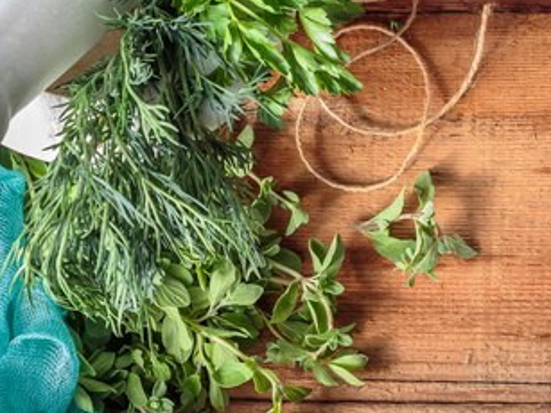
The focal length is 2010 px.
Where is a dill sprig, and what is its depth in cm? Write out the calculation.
Position in the image: (142, 175)
Endpoints: (88, 315), (196, 27)
Span in the image = sqrt((196 - 88)^2 + (315 - 27)^2) = 308 px
Actual span: about 11.5 cm
Distance = focal length * actual span / span in the image = 2010 * 11.5 / 308 = 75.0 cm
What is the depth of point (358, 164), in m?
0.890
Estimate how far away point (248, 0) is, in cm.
71.1
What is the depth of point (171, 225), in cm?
77.1
